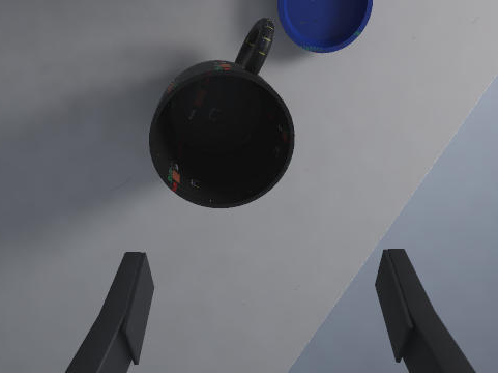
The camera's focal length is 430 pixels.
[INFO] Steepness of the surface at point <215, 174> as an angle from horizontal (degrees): 85
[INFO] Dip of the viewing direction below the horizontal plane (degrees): 65
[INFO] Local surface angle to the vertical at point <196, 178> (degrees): 3
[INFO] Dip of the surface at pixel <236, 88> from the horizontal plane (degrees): 0
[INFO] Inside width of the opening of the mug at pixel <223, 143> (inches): 3.5
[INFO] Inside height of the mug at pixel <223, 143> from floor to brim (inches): 3.3
